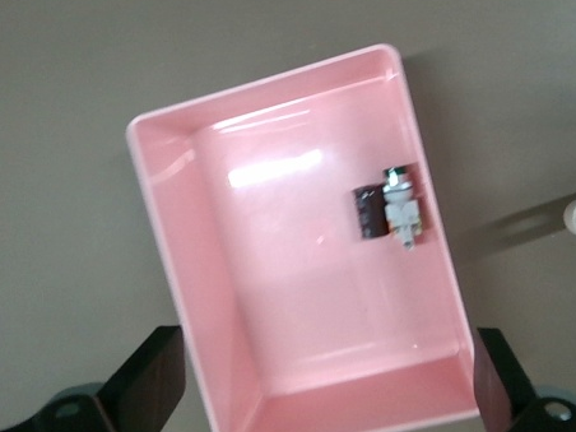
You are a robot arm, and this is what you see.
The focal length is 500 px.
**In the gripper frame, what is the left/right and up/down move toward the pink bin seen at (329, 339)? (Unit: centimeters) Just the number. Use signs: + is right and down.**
(-2.3, 14.7)

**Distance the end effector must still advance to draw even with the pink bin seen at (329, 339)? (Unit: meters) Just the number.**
0.344

